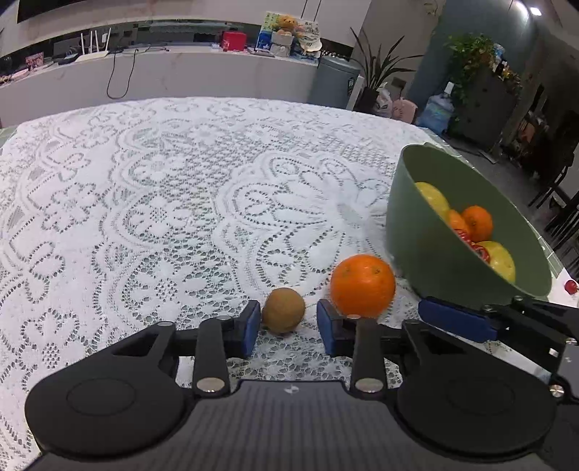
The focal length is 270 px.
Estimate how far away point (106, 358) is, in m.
0.06
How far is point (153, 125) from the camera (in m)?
0.30
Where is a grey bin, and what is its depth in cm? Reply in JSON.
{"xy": [336, 75], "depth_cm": 133.9}
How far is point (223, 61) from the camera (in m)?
1.24
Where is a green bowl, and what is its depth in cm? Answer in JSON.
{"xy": [439, 265], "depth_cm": 16.9}
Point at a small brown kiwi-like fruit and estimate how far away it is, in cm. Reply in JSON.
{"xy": [282, 313], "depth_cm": 14.5}
